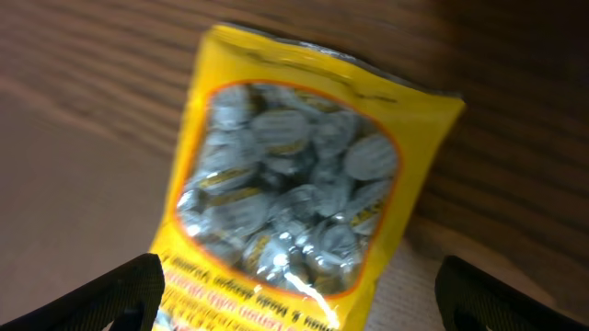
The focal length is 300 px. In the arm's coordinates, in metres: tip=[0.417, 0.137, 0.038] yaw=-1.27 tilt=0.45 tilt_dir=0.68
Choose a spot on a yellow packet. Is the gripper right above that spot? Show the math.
Yellow packet: pixel (311, 133)
Where the gripper would land: (304, 249)
Gap right in the image ≈ 0.003 m
Gap up in the image ≈ 0.045 m
Image right, in the arm's axes = (cos(yaw), sin(yaw)) = (cos(-1.27), sin(-1.27)) = (0.296, -0.955)
Image up, in the arm's axes = (-sin(yaw), cos(yaw)) = (0.955, 0.296)
Move = gap right · image right + gap up · image up = 0.003 · (0.296, -0.955) + 0.045 · (0.955, 0.296) = (0.044, 0.010) m
Goal = tip + move = (0.417, 0.137) + (0.044, 0.010) = (0.461, 0.147) m
Length of the move = √(0.044² + 0.010²) = 0.045 m
Lined up (within 0.02 m)? 0.045 ≥ 0.02, so no
